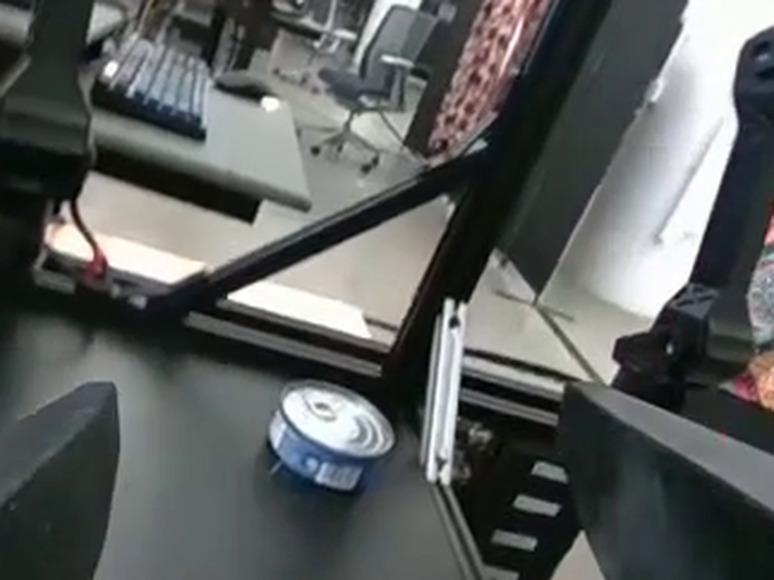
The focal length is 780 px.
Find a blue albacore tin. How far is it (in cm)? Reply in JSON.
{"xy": [331, 435], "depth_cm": 53.5}
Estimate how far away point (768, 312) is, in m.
2.48
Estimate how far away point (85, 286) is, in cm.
64.0
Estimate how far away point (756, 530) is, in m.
0.07
